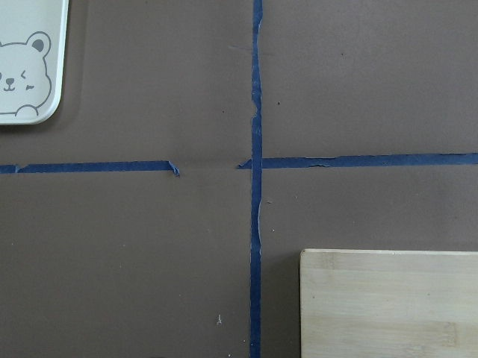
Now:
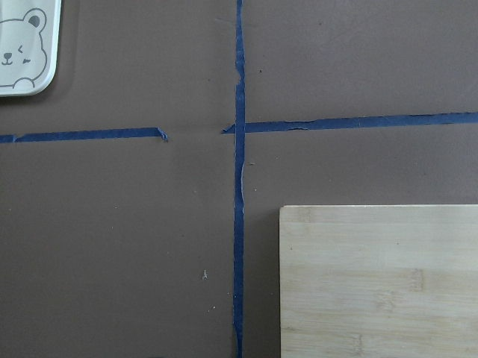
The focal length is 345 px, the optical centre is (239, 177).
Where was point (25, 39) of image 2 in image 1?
[29, 64]
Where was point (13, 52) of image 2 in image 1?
[16, 78]
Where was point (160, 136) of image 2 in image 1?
[171, 170]
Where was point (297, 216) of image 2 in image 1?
[320, 262]
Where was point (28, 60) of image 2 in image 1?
[32, 87]
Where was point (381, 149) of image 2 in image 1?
[408, 190]
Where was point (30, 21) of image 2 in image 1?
[33, 45]
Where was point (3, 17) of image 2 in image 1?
[5, 41]
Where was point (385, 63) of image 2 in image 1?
[412, 97]
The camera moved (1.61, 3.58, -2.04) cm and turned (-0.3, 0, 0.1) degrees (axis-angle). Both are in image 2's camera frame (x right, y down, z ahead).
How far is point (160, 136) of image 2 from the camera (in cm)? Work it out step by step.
Match in image 1: (171, 170)
Lens distortion: small
Corrected for the turn = (171, 170) rotated by (0.3, 0, -0.1) degrees = (171, 168)
Parallax in y = 168 - 136 = 32 px
Pixels from centre = 168 - 177 = -9 px
Depth = (focal length * move down - pixels from centre * move ahead) / parallax = (345 * 3.58 - (-9) * (-2.04)) / 32 = (1235.1 - 18.36) / 32 = 1216.74 / 32 = 38.0 cm
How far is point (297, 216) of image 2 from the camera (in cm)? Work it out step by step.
Match in image 1: (320, 262)
Lens distortion: small
Corrected for the turn = (320, 262) rotated by (0.3, 0, -0.1) degrees = (320, 260)
Parallax in y = 260 - 216 = 44 px
Pixels from centre = 260 - 177 = 83 px
Depth = (focal length * move down - pixels from centre * move ahead) / parallax = (345 * 3.58 - 83 * (-2.04)) / 44 = (1235.1 - (-169.32)) / 44 = 1404.42 / 44 = 31.9 cm
